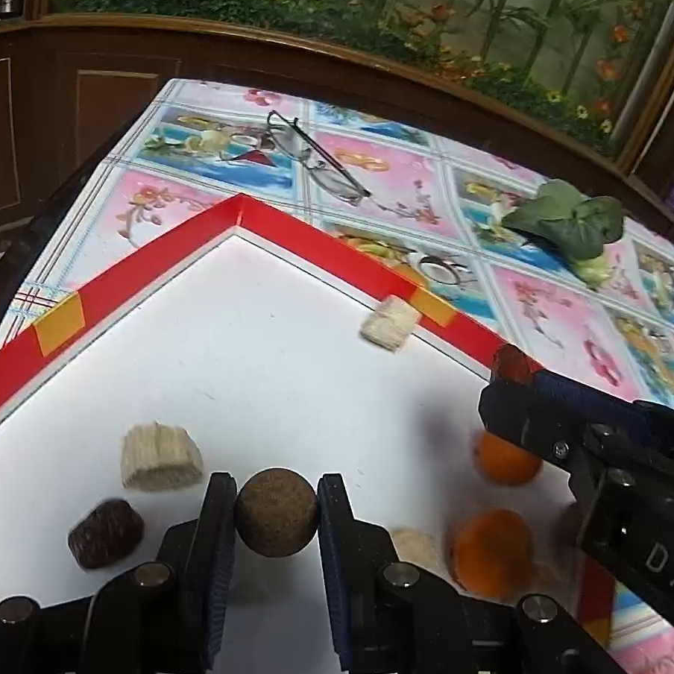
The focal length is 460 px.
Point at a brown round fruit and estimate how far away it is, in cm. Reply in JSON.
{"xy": [276, 511], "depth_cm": 10.6}
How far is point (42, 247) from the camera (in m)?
0.21
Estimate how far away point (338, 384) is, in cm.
20.0
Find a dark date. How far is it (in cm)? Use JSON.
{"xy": [104, 533], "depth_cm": 12.1}
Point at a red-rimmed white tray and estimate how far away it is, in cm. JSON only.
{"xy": [103, 304], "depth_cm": 17.7}
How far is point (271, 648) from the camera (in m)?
0.12
